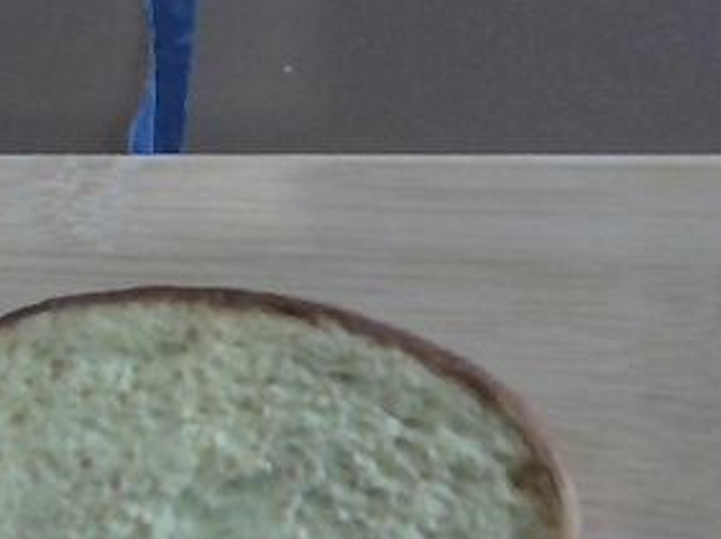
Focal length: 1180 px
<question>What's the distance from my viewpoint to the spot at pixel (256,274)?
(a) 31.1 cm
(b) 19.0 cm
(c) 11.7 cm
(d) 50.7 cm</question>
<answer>b</answer>
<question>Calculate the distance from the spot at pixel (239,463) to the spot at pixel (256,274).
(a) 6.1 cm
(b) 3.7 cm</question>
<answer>b</answer>
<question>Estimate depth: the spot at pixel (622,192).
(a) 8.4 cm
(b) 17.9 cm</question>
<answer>b</answer>
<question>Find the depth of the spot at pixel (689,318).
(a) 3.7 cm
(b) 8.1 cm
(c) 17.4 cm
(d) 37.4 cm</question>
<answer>c</answer>
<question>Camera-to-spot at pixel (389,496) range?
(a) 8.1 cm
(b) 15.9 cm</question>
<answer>b</answer>
